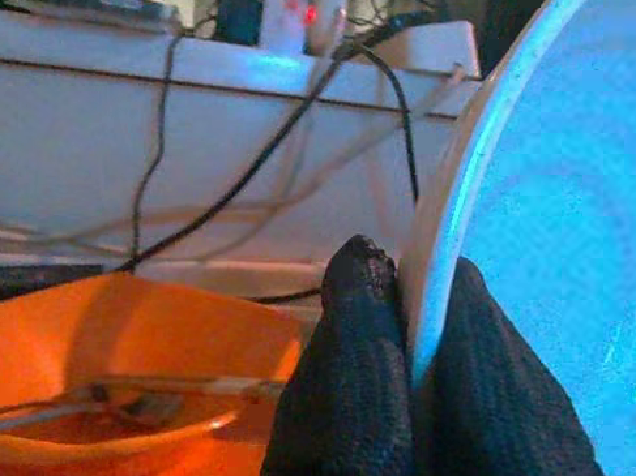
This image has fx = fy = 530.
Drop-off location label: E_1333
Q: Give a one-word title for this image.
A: Grasp
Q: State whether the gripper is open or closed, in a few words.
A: Closed on a dish's rim
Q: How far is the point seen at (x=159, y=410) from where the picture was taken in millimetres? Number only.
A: 326
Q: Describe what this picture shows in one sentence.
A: Two dark, ribbed gripper fingers hold the rim of a pale, bluish round dish, with an orange container on the left and loose cables against a light surface behind.
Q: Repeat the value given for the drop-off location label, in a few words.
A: E_1333
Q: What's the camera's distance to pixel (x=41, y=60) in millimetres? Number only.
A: 444
